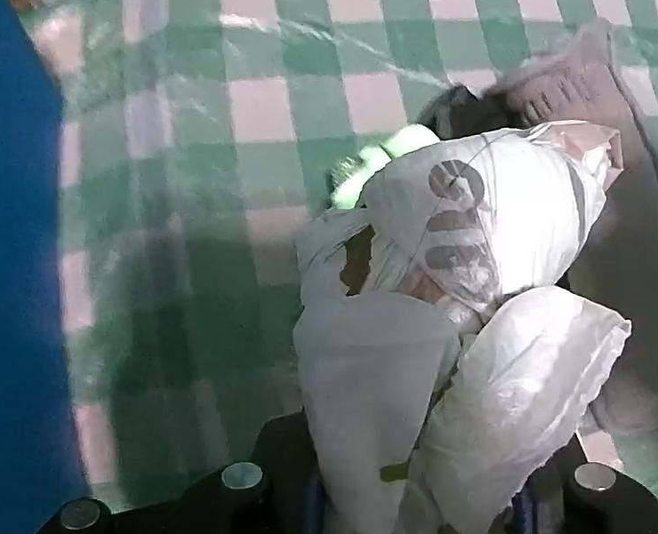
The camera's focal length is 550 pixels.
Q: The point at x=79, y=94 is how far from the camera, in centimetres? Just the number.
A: 25.3
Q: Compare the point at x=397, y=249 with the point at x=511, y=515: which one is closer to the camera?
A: point at x=511, y=515
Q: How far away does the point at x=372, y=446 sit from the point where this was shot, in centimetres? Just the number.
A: 8.1
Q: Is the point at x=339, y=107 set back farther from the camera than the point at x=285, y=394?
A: yes
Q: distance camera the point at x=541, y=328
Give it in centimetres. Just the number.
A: 8.5
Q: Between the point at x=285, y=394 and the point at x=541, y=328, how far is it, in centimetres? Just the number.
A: 15.3
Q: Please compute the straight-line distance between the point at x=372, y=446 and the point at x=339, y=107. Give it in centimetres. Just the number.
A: 21.5
